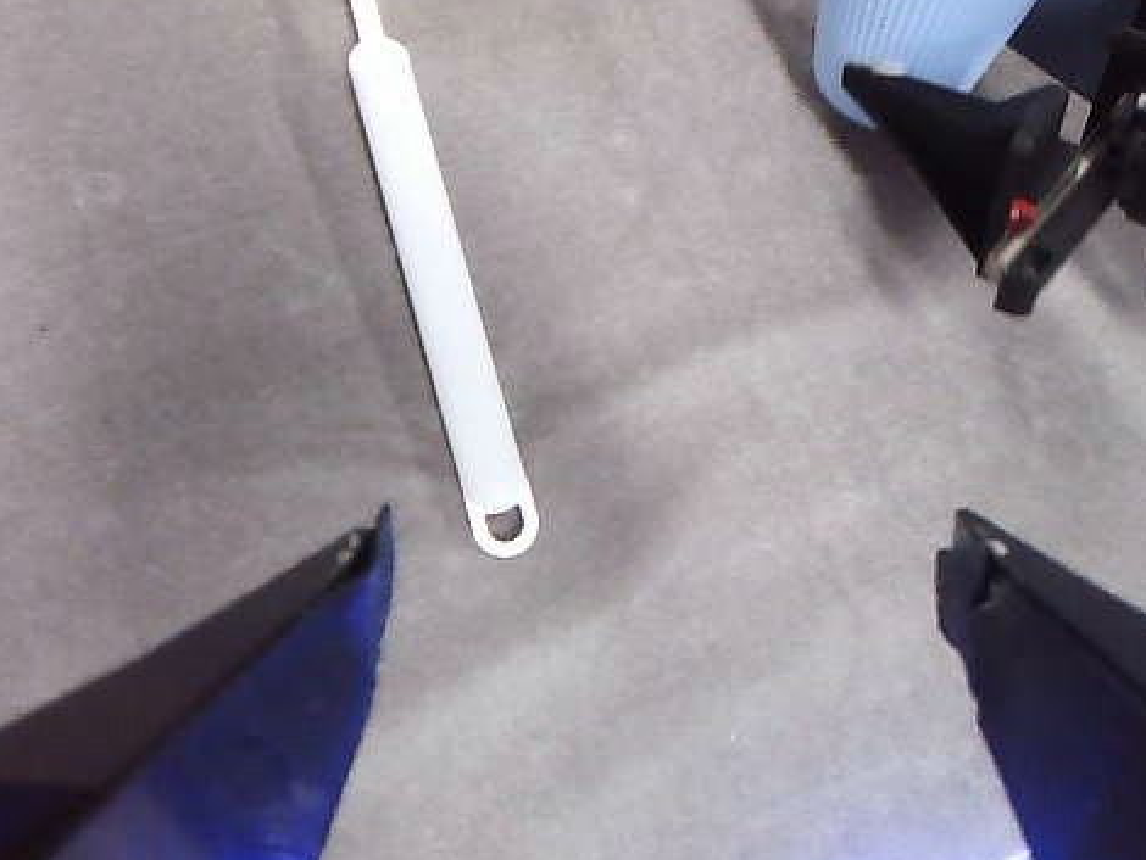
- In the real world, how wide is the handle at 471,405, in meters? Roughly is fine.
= 0.02
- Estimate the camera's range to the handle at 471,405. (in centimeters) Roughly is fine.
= 32
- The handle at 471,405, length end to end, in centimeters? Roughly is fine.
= 17
